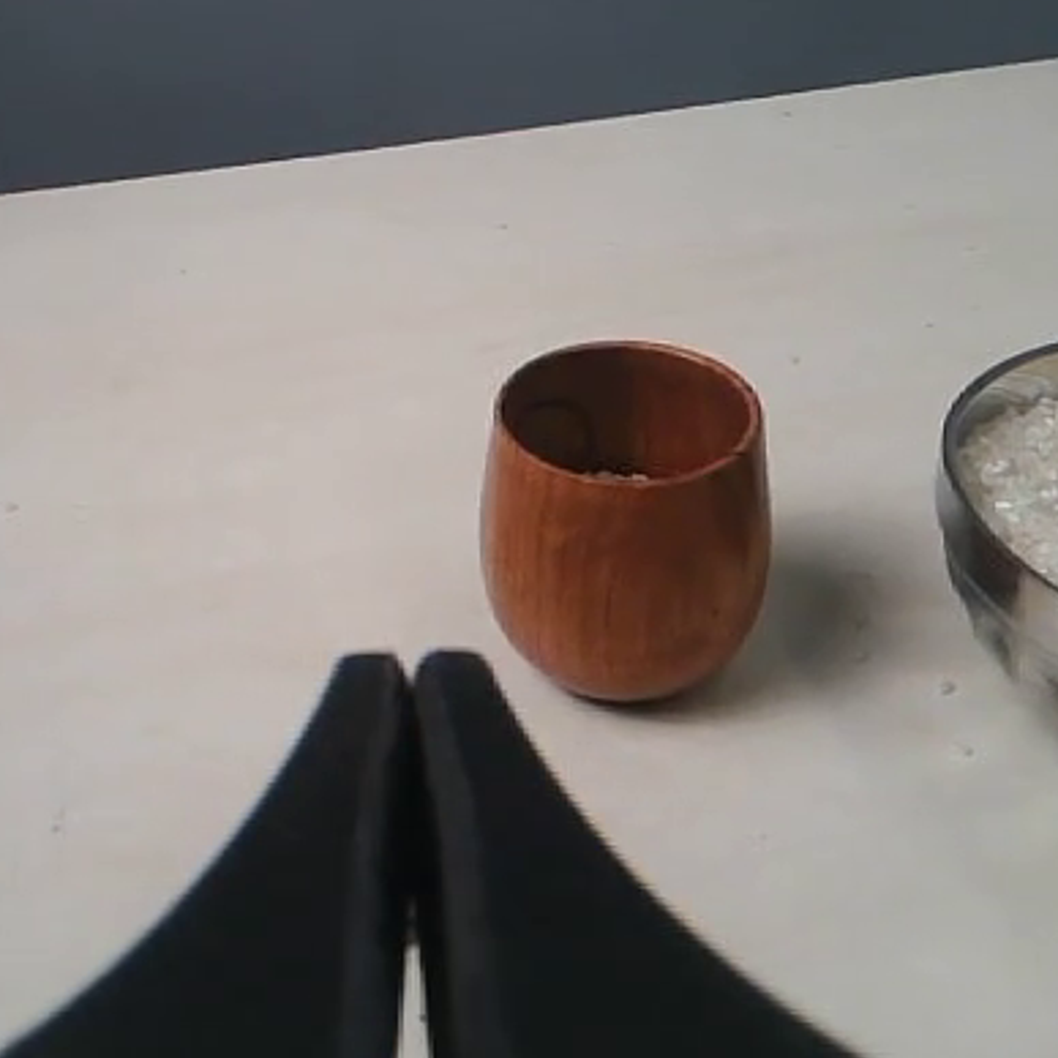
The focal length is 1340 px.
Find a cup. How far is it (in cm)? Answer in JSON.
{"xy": [650, 538], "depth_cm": 31.6}
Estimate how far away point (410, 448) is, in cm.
47.2
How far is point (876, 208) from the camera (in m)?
0.611
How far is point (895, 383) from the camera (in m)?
0.489
